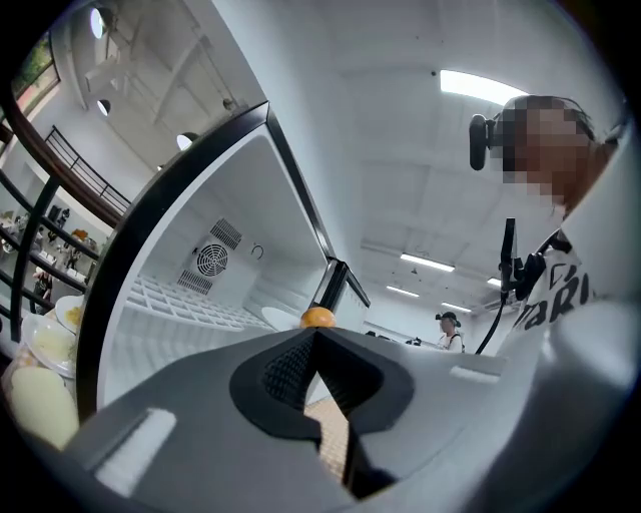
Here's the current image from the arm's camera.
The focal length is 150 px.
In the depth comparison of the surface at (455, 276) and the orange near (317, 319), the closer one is the orange near (317, 319).
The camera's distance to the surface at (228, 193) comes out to 0.9ft.
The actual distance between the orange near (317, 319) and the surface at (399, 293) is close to 22.9ft.
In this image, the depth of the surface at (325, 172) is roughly 5.9ft.
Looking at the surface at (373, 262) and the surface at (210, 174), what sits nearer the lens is the surface at (210, 174).
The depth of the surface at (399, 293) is 20.1ft.
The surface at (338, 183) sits 7.2ft from the camera.
